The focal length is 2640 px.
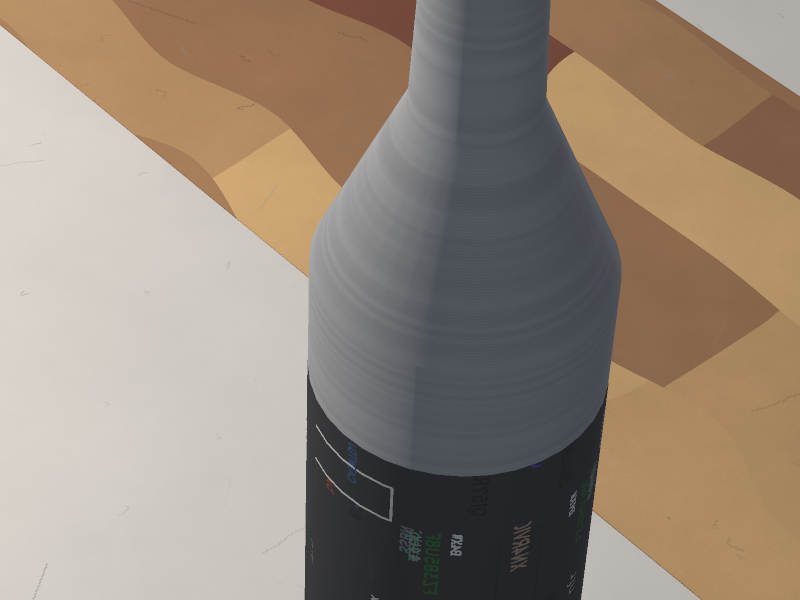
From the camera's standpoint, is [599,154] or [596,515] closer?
[596,515]

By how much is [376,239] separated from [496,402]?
0.048 m

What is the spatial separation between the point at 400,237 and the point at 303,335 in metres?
0.278

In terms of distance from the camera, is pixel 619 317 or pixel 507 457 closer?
pixel 507 457

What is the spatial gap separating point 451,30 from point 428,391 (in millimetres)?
92

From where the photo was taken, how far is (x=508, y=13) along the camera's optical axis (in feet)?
1.872

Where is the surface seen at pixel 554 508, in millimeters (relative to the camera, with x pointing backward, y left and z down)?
(-662, -39, 52)

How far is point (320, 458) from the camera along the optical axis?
66.8cm

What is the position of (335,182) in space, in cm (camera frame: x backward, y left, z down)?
(-93.7, 2.3, -4.2)

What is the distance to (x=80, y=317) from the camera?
885 millimetres

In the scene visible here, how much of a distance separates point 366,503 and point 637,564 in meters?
0.181

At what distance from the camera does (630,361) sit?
34.59 inches

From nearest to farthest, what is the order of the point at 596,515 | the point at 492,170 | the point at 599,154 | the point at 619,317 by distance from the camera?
the point at 492,170, the point at 596,515, the point at 619,317, the point at 599,154

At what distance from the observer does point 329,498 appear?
67.2 centimetres

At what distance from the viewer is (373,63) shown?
3.230 ft

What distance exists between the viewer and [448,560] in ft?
2.173

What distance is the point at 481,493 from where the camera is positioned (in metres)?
0.645

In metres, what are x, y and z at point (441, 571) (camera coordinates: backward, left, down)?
(-0.665, -0.010, 0.068)

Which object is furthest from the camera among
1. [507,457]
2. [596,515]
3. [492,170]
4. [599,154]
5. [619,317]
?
[599,154]

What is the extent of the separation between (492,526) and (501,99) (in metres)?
0.121

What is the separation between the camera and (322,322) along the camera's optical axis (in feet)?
2.080

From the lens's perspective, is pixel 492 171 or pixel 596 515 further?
pixel 596 515

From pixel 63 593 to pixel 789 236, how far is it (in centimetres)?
29.0
